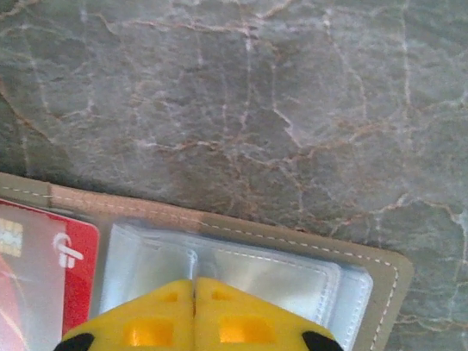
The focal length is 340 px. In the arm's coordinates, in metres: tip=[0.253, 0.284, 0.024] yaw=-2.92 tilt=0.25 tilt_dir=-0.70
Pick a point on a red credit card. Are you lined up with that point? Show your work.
Red credit card: at (76, 246)
Going straight down, the gripper lands at: (200, 279)
Gap right in the image ≈ -0.036 m
Gap up in the image ≈ 0.011 m
Image right, in the arm's axes = (cos(yaw), sin(yaw)) = (cos(-2.92), sin(-2.92)) = (-0.976, -0.220)
Image up, in the arm's axes = (-sin(yaw), cos(yaw)) = (0.220, -0.976)
Move = gap right × image right + gap up × image up = -0.036 × (-0.976, -0.220) + 0.011 × (0.220, -0.976) = (0.038, -0.003) m
New position = tip + move = (0.253, 0.284) + (0.038, -0.003) = (0.291, 0.281) m
Length of the move = √(0.038² + (-0.003)²) = 0.038 m
Lined up (within 0.02 m)? 0.038 ≥ 0.02, so no
